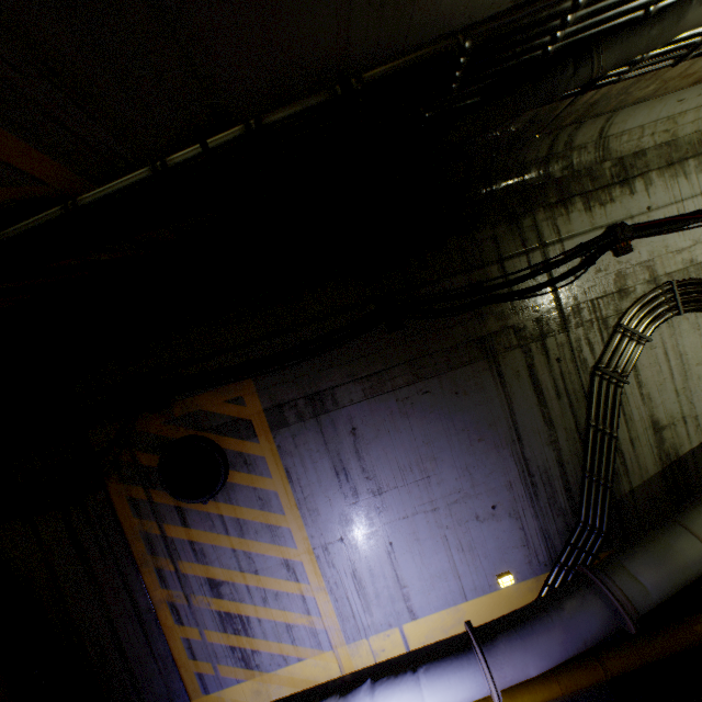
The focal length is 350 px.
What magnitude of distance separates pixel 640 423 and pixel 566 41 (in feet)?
14.6

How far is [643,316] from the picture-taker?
4.41 meters

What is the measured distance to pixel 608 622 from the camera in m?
3.35

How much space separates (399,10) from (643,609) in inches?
202

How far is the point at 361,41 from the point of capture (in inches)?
69.6

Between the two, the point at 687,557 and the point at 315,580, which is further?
the point at 315,580

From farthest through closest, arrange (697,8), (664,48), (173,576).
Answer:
(173,576) → (664,48) → (697,8)

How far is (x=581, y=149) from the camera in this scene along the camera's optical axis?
425 centimetres

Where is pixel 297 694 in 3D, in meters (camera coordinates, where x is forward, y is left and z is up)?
(3.59, 0.54, -3.52)

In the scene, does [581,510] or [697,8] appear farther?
[581,510]

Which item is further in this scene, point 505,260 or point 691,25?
point 505,260

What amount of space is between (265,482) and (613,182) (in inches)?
224

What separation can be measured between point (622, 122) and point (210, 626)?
26.0ft

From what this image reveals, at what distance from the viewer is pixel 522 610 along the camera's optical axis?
3646 millimetres

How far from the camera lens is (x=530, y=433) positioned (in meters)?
4.48

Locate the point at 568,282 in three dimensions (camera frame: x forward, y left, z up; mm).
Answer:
(4367, -2709, 853)

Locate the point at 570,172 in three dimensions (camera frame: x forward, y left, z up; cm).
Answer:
(432, -271, 219)

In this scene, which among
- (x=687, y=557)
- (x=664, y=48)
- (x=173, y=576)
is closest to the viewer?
(x=664, y=48)

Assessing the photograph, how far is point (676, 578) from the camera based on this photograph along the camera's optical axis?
3.36m

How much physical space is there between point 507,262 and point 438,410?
2030 mm

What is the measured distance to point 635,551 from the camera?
3568 millimetres

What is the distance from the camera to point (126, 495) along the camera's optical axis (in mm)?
4281

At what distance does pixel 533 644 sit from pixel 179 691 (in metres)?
4.34
